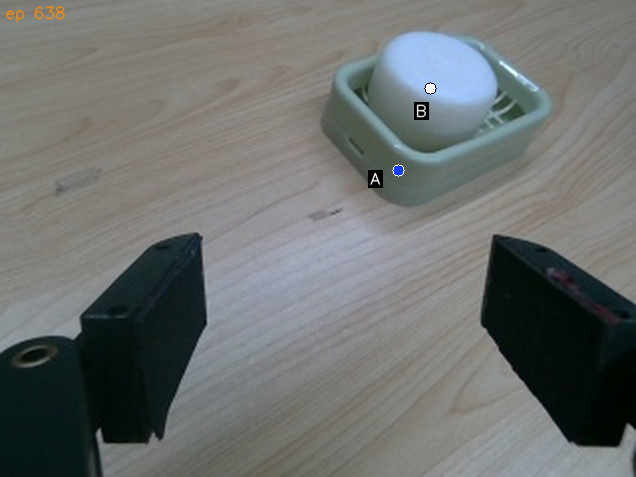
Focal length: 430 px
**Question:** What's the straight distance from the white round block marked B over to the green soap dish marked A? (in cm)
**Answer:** 4.2 cm

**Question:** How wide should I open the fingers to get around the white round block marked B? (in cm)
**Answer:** 6.5 cm

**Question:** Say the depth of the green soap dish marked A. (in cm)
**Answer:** 21.9 cm

